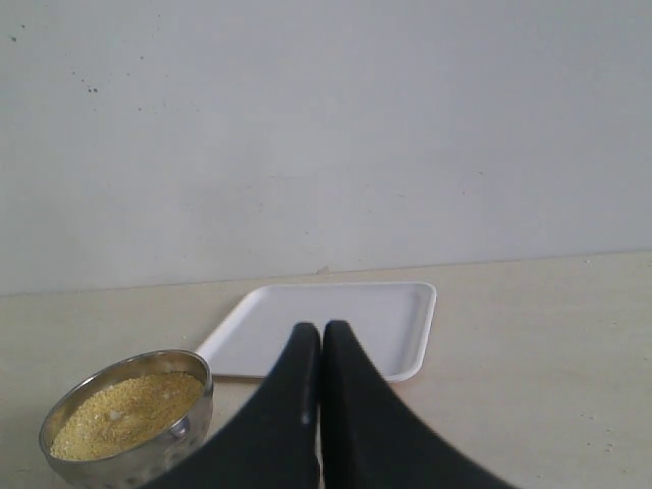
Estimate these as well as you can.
In this wrist-cam shot, is the bowl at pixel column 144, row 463 right of the fingers?
A: Yes B: No

B

What is the depth gap between the gripper fingertips and the bowl, along the approach direction only?
A: 19.0 centimetres B: 41.2 centimetres C: 194.4 centimetres D: 89.5 centimetres

A

